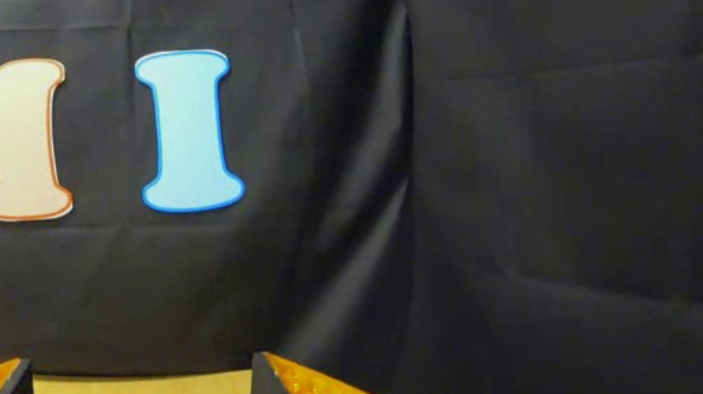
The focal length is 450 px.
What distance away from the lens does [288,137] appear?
2.585 ft

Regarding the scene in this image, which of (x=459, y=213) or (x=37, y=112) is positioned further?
(x=459, y=213)

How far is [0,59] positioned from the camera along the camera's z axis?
0.522m

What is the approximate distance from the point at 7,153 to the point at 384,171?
734mm

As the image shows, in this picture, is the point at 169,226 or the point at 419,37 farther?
the point at 419,37

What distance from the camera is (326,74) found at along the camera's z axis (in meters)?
0.828

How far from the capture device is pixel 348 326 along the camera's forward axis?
3.085ft

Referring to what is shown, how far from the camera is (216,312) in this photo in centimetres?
74.5

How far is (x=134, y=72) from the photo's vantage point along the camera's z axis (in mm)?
653

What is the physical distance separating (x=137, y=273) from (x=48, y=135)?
310 millimetres

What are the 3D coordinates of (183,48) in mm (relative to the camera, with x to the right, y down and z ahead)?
(-283, -305, 697)

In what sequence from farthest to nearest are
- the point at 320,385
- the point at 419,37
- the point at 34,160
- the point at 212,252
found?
the point at 419,37 > the point at 212,252 > the point at 34,160 > the point at 320,385

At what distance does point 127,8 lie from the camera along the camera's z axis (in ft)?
2.109

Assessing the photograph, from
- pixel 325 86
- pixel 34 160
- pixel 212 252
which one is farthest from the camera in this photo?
pixel 325 86

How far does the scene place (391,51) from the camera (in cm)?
94.6

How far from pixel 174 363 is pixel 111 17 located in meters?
0.741

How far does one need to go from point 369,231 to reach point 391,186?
0.388 ft

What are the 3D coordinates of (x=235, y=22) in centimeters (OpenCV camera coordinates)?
(-19.5, -37.3, 74.4)

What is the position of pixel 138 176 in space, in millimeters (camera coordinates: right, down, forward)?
(-350, -37, 657)

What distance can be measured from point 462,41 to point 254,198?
1.837 feet

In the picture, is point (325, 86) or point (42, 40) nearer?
point (42, 40)

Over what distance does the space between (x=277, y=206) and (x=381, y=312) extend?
0.408 metres

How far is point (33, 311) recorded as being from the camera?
0.565 m
